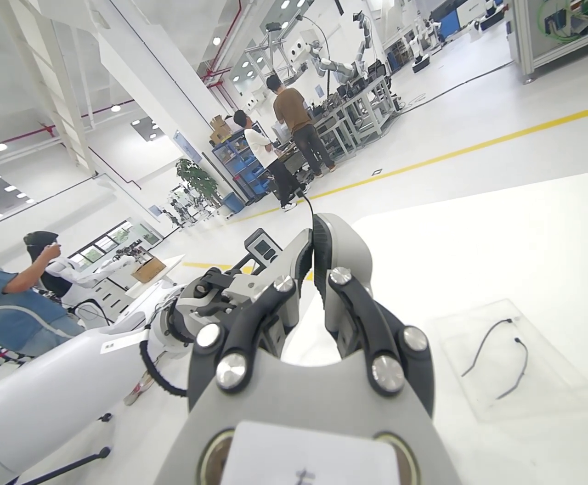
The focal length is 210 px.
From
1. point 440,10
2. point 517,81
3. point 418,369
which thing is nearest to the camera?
point 418,369

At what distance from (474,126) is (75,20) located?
19.647 feet

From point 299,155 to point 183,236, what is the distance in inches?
160.84

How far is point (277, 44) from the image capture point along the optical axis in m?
3.754

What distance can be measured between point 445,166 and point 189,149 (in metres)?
5.053

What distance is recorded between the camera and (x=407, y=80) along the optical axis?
194.65 inches

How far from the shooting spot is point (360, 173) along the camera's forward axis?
287.3cm

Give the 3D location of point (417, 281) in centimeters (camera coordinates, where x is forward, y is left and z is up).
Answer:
(37.4, -19.5, -10.0)

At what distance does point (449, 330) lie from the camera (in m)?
0.288

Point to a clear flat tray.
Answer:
(460, 331)

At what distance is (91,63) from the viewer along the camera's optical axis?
13.187ft

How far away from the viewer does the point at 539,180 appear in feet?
3.882

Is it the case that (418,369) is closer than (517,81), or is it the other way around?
(418,369)

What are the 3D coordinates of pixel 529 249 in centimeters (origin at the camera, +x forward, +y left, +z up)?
(31.2, -33.3, -3.4)

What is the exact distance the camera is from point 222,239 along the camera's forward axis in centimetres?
401.4

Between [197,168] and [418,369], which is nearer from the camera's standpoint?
[418,369]

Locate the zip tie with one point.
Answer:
(309, 208)

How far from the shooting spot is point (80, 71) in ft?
13.022

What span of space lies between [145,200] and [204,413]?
738.1 centimetres
